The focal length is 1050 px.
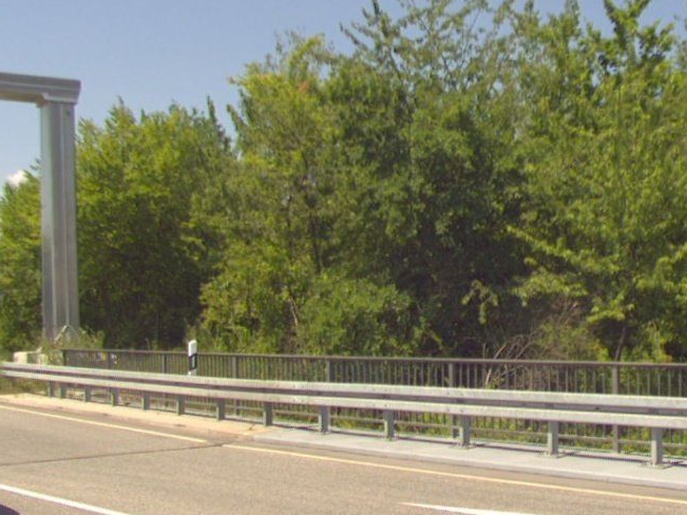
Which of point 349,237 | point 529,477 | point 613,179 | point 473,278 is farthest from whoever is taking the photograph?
point 349,237

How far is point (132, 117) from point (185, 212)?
11.2 ft

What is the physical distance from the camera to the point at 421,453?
39.9ft

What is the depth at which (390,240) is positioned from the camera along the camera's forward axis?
945 inches

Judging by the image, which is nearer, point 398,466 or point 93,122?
point 398,466

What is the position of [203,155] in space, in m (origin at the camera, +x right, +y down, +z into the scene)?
(-4.17, -2.96, 32.17)

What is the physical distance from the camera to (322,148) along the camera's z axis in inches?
960

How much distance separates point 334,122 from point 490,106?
3576 millimetres

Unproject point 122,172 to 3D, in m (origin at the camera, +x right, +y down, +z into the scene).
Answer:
(-6.08, -2.27, 29.85)

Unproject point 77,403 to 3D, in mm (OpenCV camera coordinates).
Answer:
(-5024, 2711, 20253)

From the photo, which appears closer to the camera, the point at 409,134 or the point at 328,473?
the point at 328,473

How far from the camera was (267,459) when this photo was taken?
39.6ft

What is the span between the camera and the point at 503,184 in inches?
866

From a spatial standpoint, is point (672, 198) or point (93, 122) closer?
point (672, 198)

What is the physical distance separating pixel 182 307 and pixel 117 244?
369cm

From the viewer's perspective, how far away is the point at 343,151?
74.4 ft

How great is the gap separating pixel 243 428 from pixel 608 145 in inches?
427

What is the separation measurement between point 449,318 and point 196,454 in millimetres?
10777

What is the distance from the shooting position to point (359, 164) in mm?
23684

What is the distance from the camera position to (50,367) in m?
22.4

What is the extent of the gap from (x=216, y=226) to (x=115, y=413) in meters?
14.2

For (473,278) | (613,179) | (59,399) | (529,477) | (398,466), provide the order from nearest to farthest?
(529,477)
(398,466)
(613,179)
(59,399)
(473,278)

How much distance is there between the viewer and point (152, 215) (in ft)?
104
